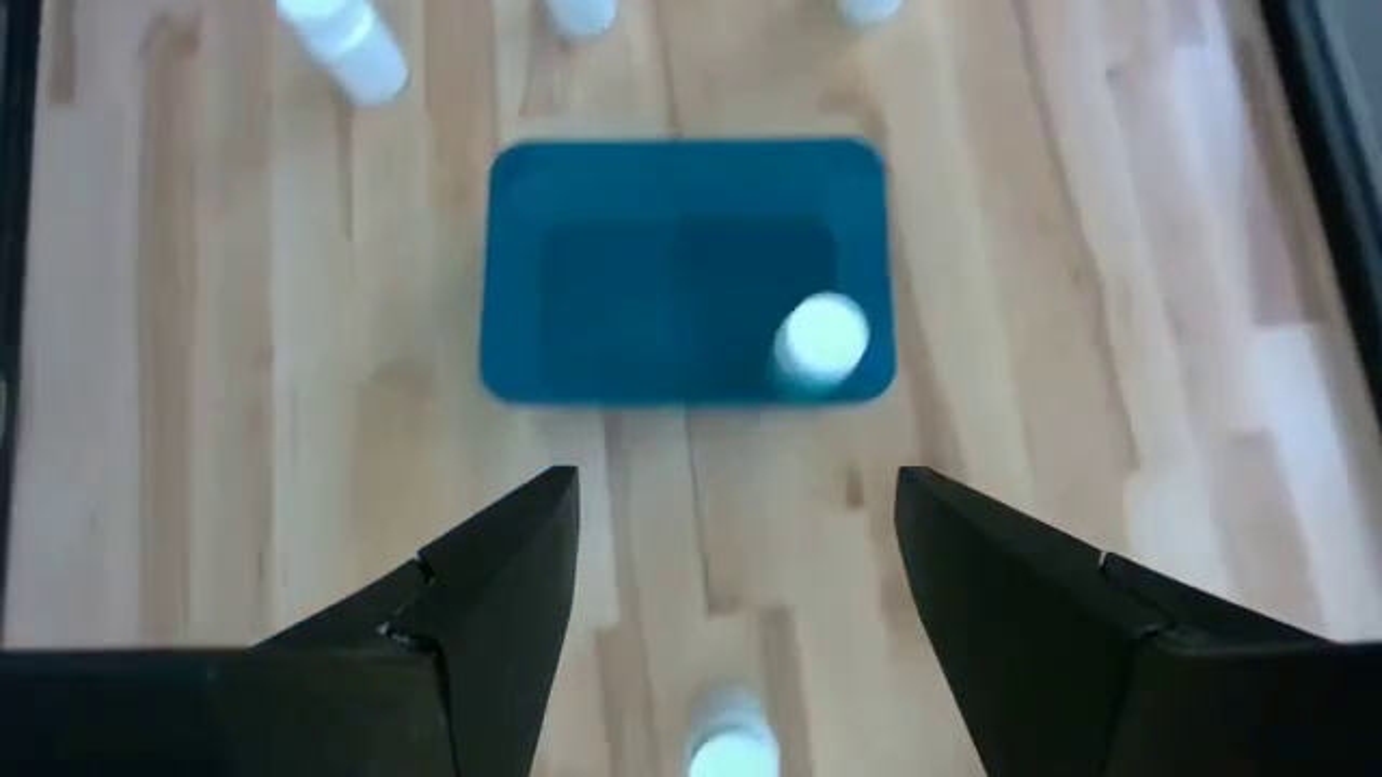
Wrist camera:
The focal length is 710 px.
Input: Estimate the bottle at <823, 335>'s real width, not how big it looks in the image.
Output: about 5.0 centimeters
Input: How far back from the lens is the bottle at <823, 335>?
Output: about 30.2 centimeters
